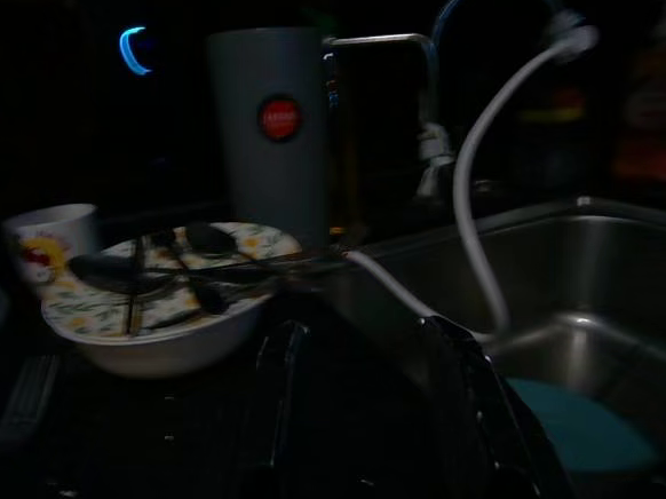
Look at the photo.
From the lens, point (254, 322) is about 33.7cm away.
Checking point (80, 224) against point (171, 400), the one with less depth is point (171, 400).
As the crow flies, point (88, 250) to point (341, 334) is 28.1cm.
